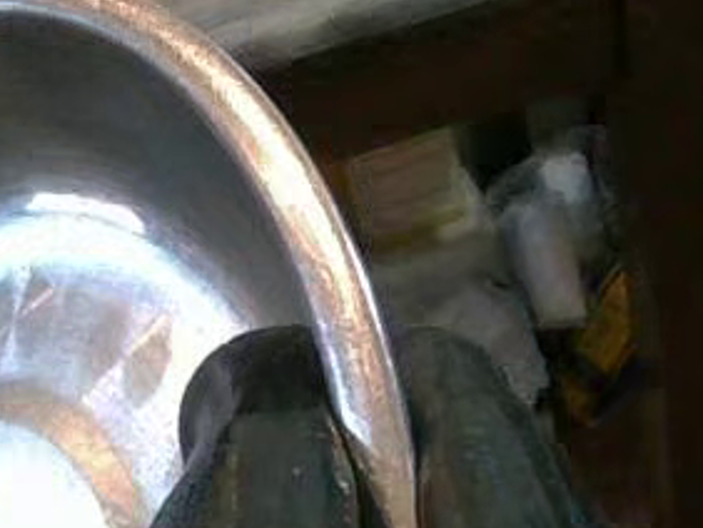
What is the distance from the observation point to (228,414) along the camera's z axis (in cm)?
7.9

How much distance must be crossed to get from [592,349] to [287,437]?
3.585 ft

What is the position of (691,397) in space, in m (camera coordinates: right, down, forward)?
(0.252, 0.100, 0.779)

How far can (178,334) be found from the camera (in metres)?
0.135

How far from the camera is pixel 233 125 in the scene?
0.095 metres

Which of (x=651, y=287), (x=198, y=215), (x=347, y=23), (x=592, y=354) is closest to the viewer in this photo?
(x=198, y=215)

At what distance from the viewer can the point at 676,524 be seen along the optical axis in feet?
2.782

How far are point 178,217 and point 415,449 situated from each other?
0.066 meters

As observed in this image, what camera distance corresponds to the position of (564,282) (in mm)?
1083

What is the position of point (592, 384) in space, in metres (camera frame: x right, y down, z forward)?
(0.268, 0.137, 1.164)

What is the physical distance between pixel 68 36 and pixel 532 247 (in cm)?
99.3

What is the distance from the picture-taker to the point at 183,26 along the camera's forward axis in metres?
0.107

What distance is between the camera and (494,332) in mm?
1021

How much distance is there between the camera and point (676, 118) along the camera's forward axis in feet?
2.139

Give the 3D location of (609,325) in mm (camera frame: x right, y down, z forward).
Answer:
(270, 65, 1096)

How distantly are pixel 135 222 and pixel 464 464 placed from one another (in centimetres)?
8.1

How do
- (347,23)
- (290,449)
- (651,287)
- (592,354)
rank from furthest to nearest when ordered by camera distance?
(592,354), (651,287), (347,23), (290,449)

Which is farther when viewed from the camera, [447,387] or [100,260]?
[100,260]

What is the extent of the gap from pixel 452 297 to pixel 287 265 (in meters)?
1.000

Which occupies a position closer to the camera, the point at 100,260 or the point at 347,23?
the point at 100,260

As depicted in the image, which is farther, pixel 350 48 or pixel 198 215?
pixel 350 48

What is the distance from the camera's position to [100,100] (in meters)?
0.126
